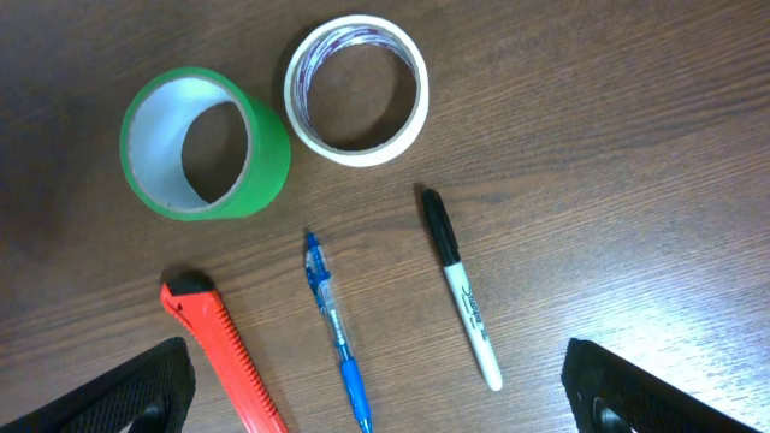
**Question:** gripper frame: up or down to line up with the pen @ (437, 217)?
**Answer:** down

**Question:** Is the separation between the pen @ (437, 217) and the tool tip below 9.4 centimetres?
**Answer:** no

